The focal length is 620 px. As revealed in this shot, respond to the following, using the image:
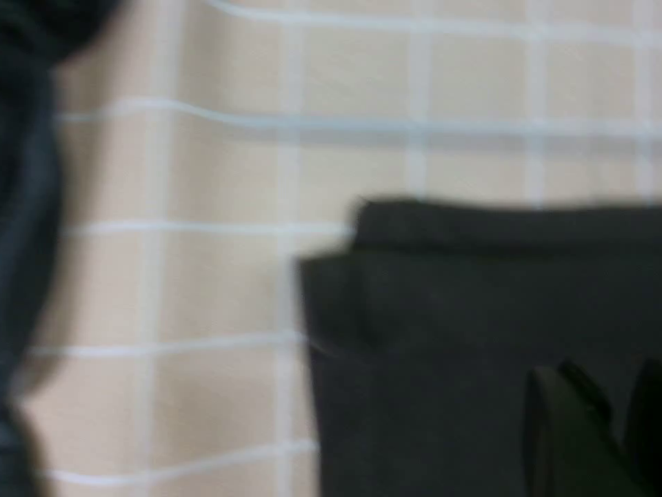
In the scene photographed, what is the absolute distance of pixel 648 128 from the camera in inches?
9.28

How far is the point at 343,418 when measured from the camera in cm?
20.9

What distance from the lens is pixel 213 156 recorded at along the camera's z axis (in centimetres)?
21.0

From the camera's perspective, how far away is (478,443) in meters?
0.21

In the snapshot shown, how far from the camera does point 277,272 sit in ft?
0.69

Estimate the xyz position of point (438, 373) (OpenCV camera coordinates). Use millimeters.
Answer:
(37, 43, 213)

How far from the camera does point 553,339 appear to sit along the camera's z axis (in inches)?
8.63

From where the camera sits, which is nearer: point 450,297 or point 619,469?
point 619,469

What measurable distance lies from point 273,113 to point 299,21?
34 millimetres

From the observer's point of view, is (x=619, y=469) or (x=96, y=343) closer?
(x=619, y=469)

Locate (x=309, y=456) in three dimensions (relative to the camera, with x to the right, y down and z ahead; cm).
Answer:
(-0.7, 6.9, 20.8)

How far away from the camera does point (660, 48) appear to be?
24.0 centimetres

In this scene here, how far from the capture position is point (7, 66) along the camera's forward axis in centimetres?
18.0

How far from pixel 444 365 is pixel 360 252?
0.05 meters

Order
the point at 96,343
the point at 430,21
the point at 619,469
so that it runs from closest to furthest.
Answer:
1. the point at 619,469
2. the point at 96,343
3. the point at 430,21

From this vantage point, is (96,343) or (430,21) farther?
(430,21)

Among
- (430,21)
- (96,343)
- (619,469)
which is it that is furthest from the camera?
(430,21)

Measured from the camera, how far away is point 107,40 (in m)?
0.21

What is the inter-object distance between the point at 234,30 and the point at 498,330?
0.14 metres

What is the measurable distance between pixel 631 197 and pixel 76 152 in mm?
197

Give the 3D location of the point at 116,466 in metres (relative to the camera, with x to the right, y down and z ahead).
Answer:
(-0.066, 0.068, 0.197)

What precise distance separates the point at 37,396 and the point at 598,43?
0.23 m

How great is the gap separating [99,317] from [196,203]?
0.153ft
